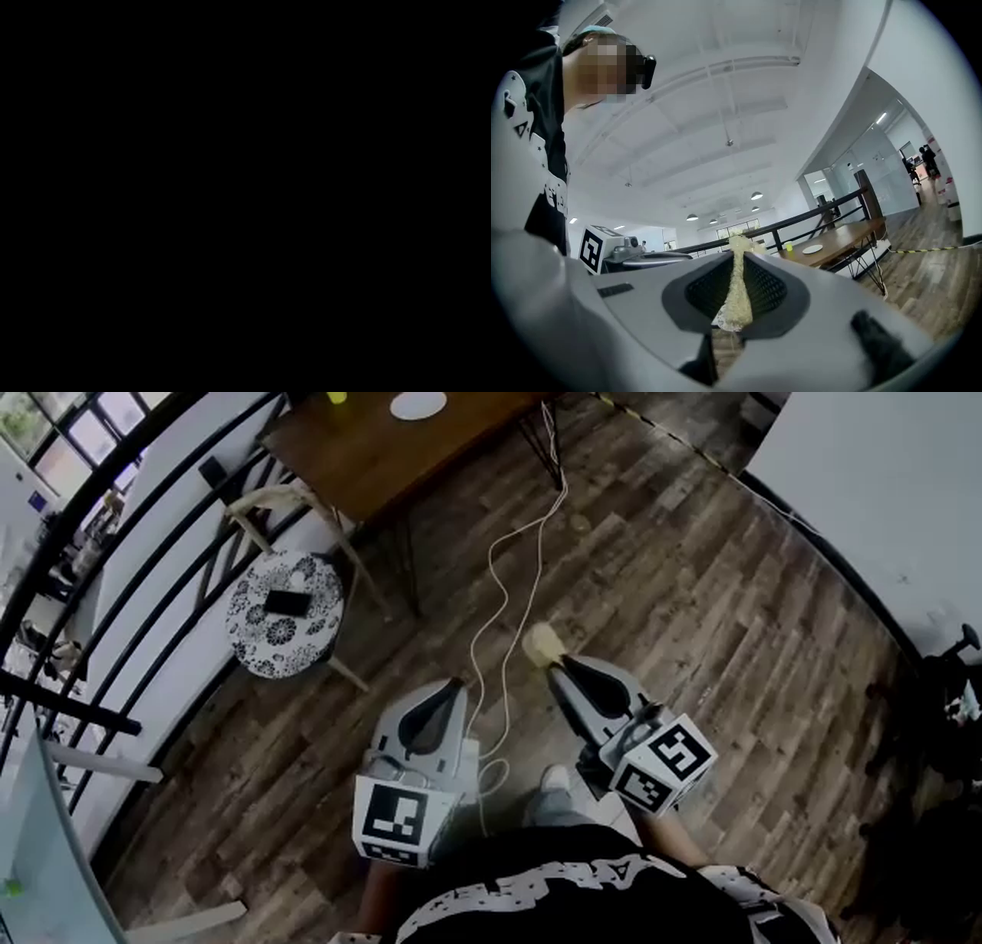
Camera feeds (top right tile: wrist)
(1) Going by depth from the camera, is the surface at (815, 150) the nearer one relative to the pale yellow sponge at (735, 285)? Write 1 for yes and 0 for no.
Solution: 0
(2) How much distance separates the camera from the surface at (665, 145) (feet)?
Solution: Roughly 9.0 ft
(3) Depth reading at the surface at (712, 155) (feet)?
Solution: Roughly 12.6 ft
(4) How far is the surface at (660, 166) from where the picture was taken (feet)?
Solution: Roughly 11.3 ft
(5) Please report the distance between the lens and the surface at (824, 171). (Unit: feet)
Solution: Roughly 13.3 ft
(6) which one closer to camera, the surface at (695, 134) or the surface at (745, 139)?
Solution: The surface at (695, 134)
(7) Give an estimate of the distance between the pale yellow sponge at (735, 285) and the surface at (712, 155). (Unit: feet)
Solution: Roughly 13.6 ft
